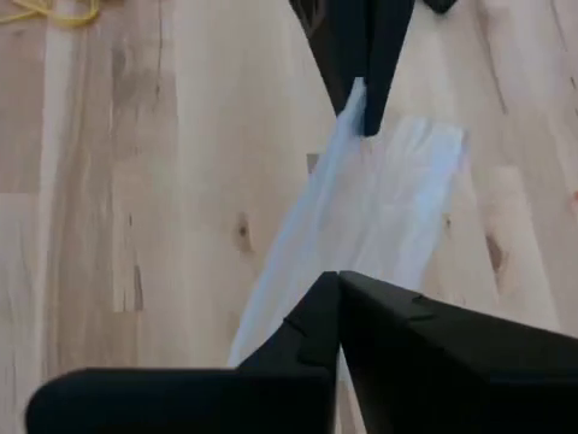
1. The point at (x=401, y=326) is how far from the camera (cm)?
The depth is 6.4 cm.
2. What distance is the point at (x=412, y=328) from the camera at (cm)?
Looks like 6.1 cm.
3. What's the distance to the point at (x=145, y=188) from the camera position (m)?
It's about 0.263 m away.
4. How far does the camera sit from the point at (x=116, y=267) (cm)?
Roughly 24.8 cm from the viewpoint.
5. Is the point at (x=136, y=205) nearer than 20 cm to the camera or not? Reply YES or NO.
NO
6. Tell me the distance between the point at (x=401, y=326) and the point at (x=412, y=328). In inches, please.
My estimate is 0.1 in.
